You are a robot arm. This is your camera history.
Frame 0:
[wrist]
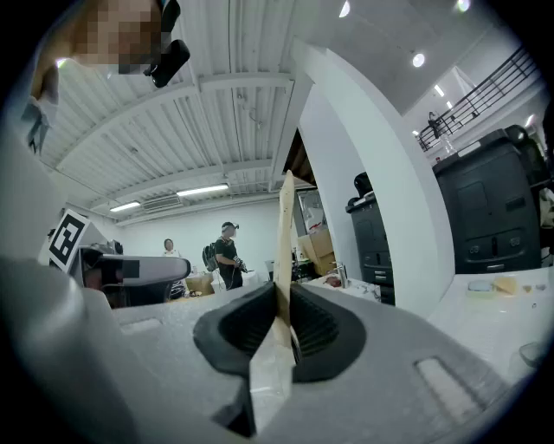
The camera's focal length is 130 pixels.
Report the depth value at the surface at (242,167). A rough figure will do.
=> 2.6 metres
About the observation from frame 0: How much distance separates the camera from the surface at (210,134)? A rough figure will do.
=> 1.6 metres
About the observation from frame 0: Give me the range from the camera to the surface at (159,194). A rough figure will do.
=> 2.9 metres
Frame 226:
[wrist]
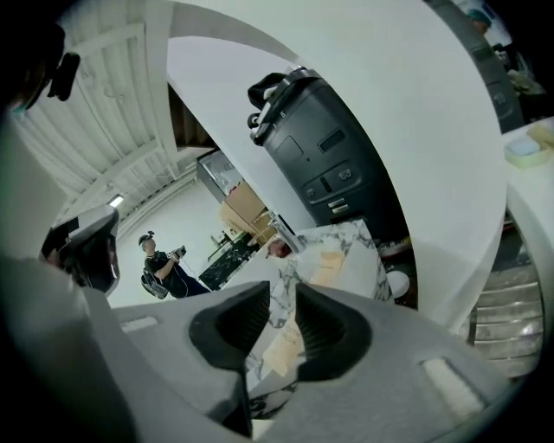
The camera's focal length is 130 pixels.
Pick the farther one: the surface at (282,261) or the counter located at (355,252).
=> the surface at (282,261)
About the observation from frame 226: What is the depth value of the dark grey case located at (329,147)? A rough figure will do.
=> 0.5 metres
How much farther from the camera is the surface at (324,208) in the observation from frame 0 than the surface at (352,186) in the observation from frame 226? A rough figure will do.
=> 0.9 metres
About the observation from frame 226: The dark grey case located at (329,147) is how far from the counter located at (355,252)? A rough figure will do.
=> 0.5 metres
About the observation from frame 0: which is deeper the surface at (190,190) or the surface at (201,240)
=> the surface at (201,240)
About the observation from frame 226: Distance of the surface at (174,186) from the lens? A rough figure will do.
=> 2.6 metres
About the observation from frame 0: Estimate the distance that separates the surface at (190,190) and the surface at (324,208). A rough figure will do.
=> 2.8 metres
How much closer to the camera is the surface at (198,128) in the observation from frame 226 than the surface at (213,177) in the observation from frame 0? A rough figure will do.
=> 1.1 metres
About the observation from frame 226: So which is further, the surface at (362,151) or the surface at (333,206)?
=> the surface at (333,206)
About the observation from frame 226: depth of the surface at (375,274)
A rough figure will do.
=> 0.3 metres
